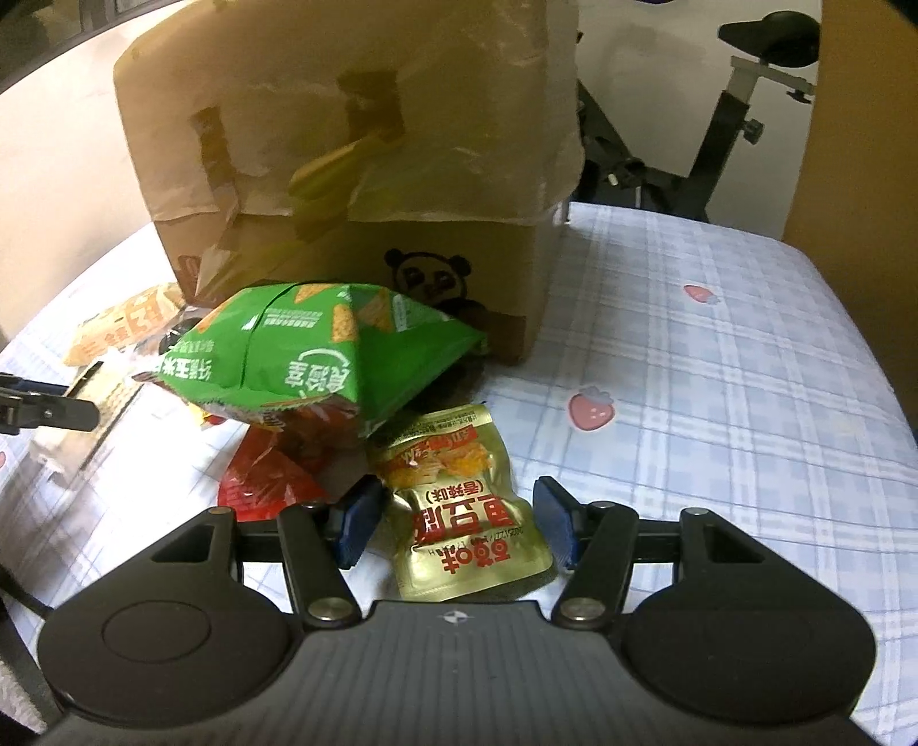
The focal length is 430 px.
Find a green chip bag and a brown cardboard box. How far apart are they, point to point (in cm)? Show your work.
Green chip bag: pixel (320, 358), depth ≈ 14.2 cm
Brown cardboard box: pixel (396, 143), depth ≈ 17.0 cm
Gap across the image ≈ 10.1 cm
Depth gap = 17.0 − 14.2 = 2.8 cm
Distance = √(gap across the image² + depth gap²) = √(10.1² + 2.8²) = 10.5 cm
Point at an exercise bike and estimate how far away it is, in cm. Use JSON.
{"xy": [661, 187], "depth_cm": 86.0}
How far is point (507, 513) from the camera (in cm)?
13.6
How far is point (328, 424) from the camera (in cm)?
15.7
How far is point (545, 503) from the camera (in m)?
0.120
